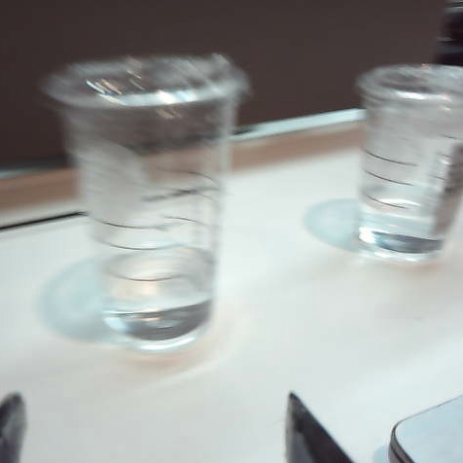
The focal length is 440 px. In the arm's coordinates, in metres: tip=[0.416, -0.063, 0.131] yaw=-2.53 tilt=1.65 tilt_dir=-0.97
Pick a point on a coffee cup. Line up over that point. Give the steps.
Coffee cup: at (149, 194)
Where the gripper would land: below the image
Error right in the image: about -0.012 m
Error up in the image: about 0.123 m
Image right, in the arm's axes = (cos(yaw), sin(yaw)) = (cos(-2.53), sin(-2.53)) = (-0.819, -0.574)
Image up, in the arm's axes = (-sin(yaw), cos(yaw)) = (0.574, -0.819)
Move = error right * image right + error up * image up = -0.012 * (-0.819, -0.574) + 0.123 * (0.574, -0.819) = (0.080, -0.094) m
Goal = tip + move = (0.416, -0.063) + (0.080, -0.094) = (0.496, -0.157) m
Distance to move = sqrt(0.080^2 + (-0.094)^2) = 0.123 m
Lined up to begin with (within 0.02 m)? 0.123 >= 0.02, so no
